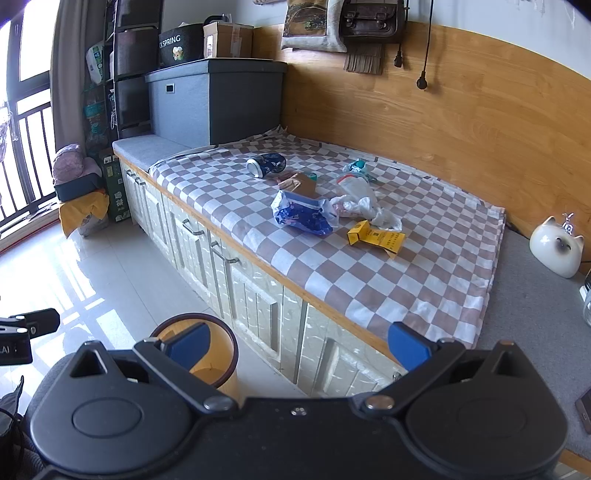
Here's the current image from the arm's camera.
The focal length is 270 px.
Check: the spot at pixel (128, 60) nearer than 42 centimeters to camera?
No
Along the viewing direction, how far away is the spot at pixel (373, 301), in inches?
Approximately 15.6 inches.
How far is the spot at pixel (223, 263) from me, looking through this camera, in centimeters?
Close to 72.6 centimeters.
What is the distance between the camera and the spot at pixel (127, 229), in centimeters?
145.2 centimeters or so.
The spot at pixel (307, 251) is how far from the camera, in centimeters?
I'd estimate 48.1 centimeters.
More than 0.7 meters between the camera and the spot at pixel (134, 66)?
Yes
